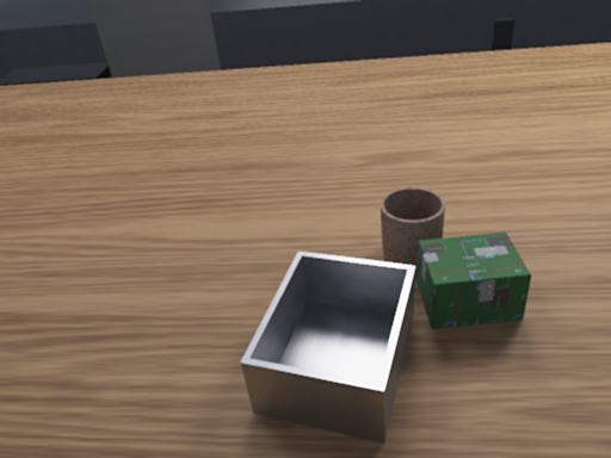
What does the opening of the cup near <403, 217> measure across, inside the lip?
approximately 1.8 in
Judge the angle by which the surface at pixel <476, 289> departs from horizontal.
approximately 90°
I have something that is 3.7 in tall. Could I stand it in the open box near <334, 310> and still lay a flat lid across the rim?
nope
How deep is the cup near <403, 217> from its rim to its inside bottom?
approximately 1.8 in
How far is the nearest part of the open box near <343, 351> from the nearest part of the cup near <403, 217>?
approximately 1.9 in
